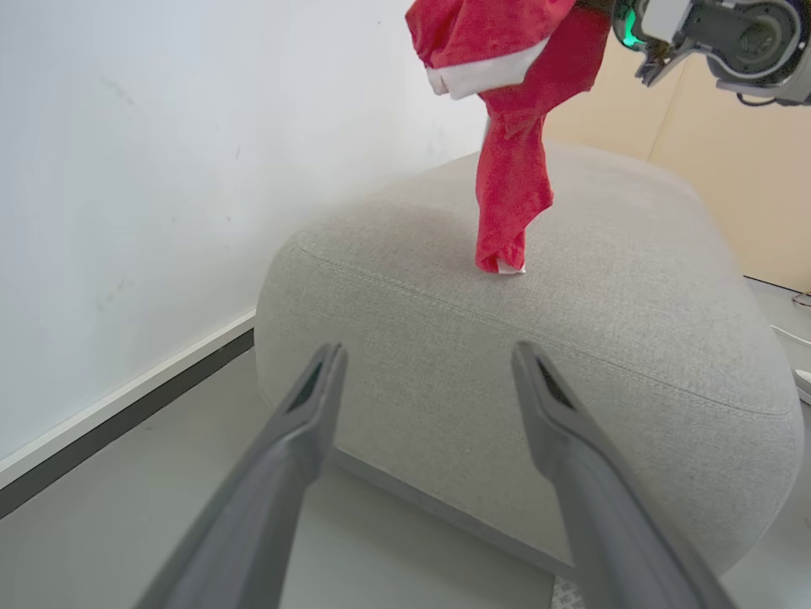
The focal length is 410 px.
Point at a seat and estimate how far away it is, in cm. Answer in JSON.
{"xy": [621, 355], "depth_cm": 34.3}
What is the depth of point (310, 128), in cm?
71.8
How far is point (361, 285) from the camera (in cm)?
40.0
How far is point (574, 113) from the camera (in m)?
1.408
